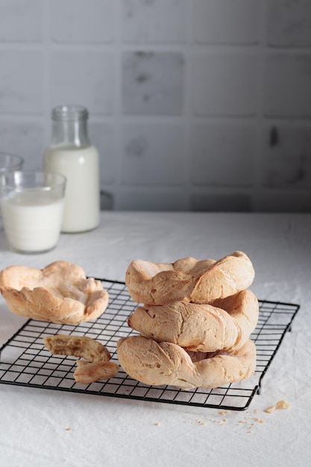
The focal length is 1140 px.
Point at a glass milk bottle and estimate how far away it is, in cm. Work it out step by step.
Location: (75, 168)
Opposite edges: (65, 105), (84, 230)
Size in the image = √((84 − 65)² + (230 − 105)²) = 126 px
Physical size ≈ 14.3 cm
Depth = focal length × physical size ÷ size in the image = 1140 × 14.3 ÷ 126 = 129.4 cm
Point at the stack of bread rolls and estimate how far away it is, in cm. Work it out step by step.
Location: (192, 321)
Opposite edges: (129, 374), (253, 269)
Size in the image = √((253 − 129)² + (374 − 269)²) = 162 px
Physical size ≈ 13.0 cm
Depth = focal length × physical size ÷ size in the image = 1140 × 13.0 ÷ 162 = 91.5 cm
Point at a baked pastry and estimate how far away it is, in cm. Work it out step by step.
Location: (183, 365)
Opposite edges: (118, 358), (254, 370)
Size in the image = √((254 − 118)² + (370 − 358)²) = 137 px
Physical size ≈ 10.8 cm
Depth = focal length × physical size ÷ size in the image = 1140 × 10.8 ÷ 137 = 89.9 cm
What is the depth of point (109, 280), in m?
1.15
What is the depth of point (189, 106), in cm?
139.5
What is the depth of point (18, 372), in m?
0.96
